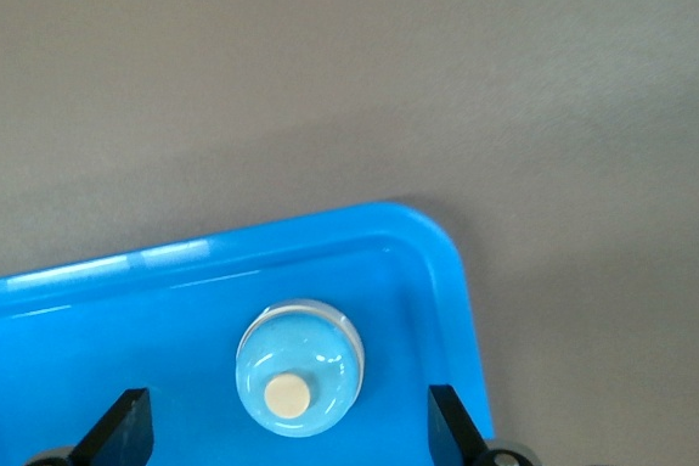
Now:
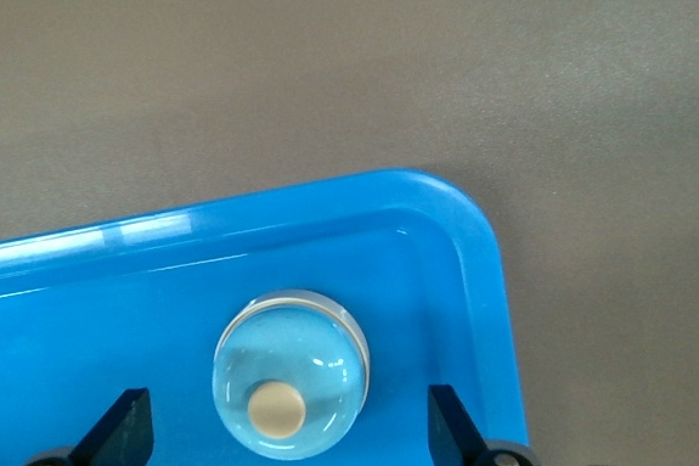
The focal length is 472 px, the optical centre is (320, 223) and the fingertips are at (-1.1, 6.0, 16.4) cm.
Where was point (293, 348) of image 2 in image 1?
[300, 347]
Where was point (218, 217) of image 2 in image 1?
[233, 243]
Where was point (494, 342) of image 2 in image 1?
[459, 338]
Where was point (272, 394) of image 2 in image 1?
[284, 384]
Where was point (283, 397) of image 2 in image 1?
[293, 386]
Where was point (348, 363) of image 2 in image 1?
[345, 358]
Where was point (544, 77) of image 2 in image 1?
[500, 121]
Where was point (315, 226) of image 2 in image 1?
[316, 248]
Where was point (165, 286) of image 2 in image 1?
[189, 298]
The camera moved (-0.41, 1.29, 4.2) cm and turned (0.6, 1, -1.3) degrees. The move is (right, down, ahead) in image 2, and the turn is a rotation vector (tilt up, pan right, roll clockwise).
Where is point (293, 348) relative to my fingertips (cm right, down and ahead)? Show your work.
Same point in image 1: (300, 347)
Lens distortion: small
With the camera's turn undone = (300, 347) rotated by (-0.6, -1, 1.3) degrees = (289, 352)
Disparity in x = 289 - 293 = -4 px, too small to triangulate
Depth ≈ 16.8 cm
Right of the camera = (x - centre x) · depth / focal length = (293 - 320) · 16.8 / 472 = -1.0 cm
Down from the camera = (y - centre y) · depth / focal length = (348 - 223) · 16.8 / 472 = 4.4 cm
From the fingertips = (right, down, depth) - fingertips = (-1.0, 4.4, 16.8) - (-1.1, 6.0, 16.4) = (0.1, -1.6, 0.4) cm
Would the fingertips close on that exact spot? maybe
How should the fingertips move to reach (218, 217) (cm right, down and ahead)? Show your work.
Same point in image 1: (233, 243)
Lens distortion: small
With the camera's turn undone = (233, 243) rotated by (-0.6, -1, 1.3) degrees = (224, 246)
Disparity in y = 246 - 217 = 29 px
Pixels from centre = 246 - 223 = 23 px
Depth = (focal length · move down - pixels from centre · move ahead) / disparity = (472 · 1.29 - 23 · 4.2) / 29 = (608.88 - 96.6) / 29 = 512.28 / 29 = 17.7 cm
Right of the camera = (x - centre x) · depth / focal length = (218 - 320) · 17.7 / 472 = -3.8 cm
Down from the camera = (y - centre y) · depth / focal length = (217 - 223) · 17.7 / 472 = -0.2 cm
From the fingertips = (right, down, depth) - fingertips = (-3.8, -0.2, 17.7) - (-1.1, 6.0, 16.4) = (-2.7, -6.2, 1.3) cm
Would the fingertips close on that exact spot? no
